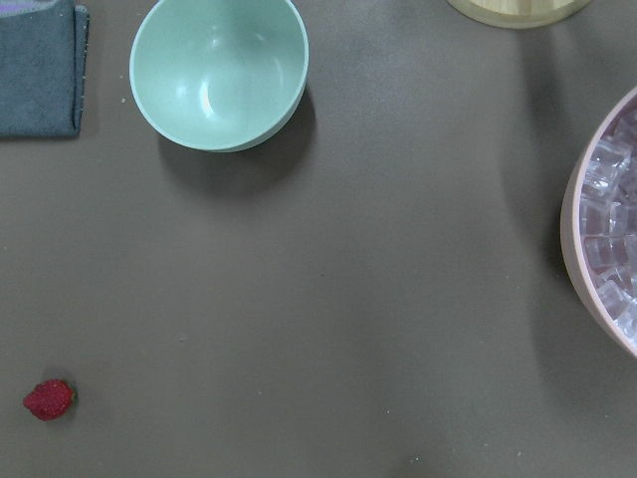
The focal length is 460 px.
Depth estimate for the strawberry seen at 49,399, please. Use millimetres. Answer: 366 millimetres.
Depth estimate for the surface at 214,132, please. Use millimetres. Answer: 369 millimetres.
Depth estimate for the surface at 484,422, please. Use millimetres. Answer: 340 millimetres.
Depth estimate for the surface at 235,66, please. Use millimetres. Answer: 377 millimetres.
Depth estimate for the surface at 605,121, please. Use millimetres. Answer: 254 millimetres.
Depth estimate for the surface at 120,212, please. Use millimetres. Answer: 390 millimetres.
